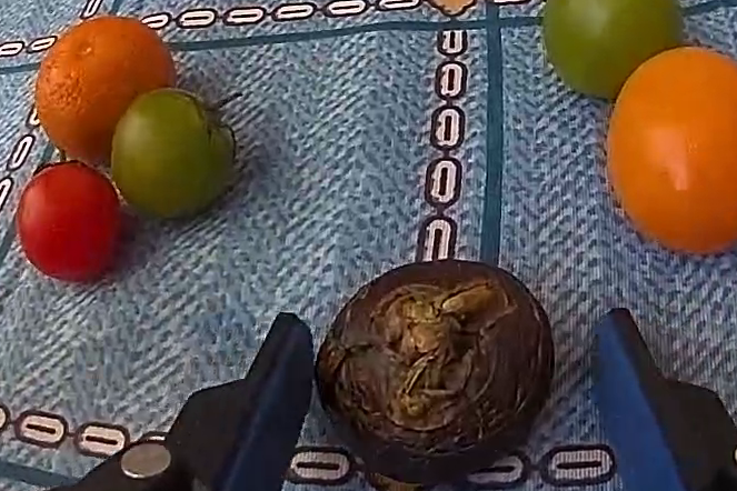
Give your best guess for how wide the dark brown round fruit @ [437, 359] is. In centimeters, please. Reply in plain English.
It's about 3.9 cm across.

Depth-wise, which is further back, the dark brown round fruit @ [437, 359] or the green fruit @ [610, 18]? Reply in plain English.
Probably the green fruit.

What's the distance from my viewpoint to the orange fruit @ [690, 133] (centimeters)? Reply in plain English.
Roughly 12.1 cm.

